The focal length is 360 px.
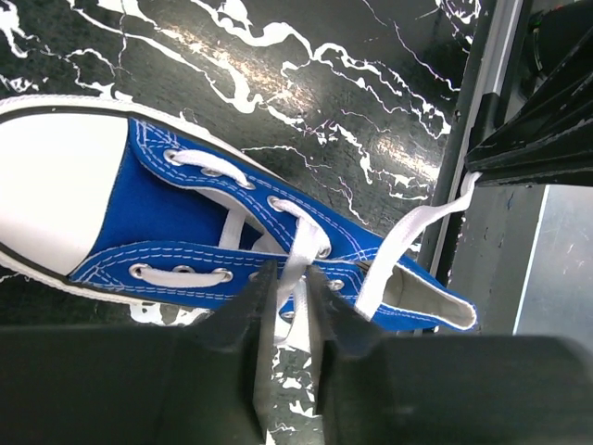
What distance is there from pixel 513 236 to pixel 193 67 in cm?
33.6

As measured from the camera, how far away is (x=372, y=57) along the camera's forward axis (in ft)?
0.854

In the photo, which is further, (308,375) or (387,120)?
(387,120)

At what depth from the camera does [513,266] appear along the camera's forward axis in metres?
0.365

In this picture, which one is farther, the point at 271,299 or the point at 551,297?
the point at 551,297

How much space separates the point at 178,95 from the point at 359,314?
0.159 metres

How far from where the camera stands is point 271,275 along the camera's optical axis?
12.6 centimetres

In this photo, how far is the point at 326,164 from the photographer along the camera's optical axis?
246mm

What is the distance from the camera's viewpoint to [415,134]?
288 millimetres

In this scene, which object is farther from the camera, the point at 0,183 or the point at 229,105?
the point at 229,105

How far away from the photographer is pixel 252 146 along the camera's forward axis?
0.712ft

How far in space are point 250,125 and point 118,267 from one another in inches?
4.48

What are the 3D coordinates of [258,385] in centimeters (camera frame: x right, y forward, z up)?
(-0.9, 7.8, -3.4)

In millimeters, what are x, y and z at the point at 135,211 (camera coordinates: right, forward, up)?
(-66, 146, 6)

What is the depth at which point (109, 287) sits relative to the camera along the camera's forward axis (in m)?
0.152

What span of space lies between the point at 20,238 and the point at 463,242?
12.53 inches

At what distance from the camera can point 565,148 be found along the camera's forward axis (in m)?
0.129
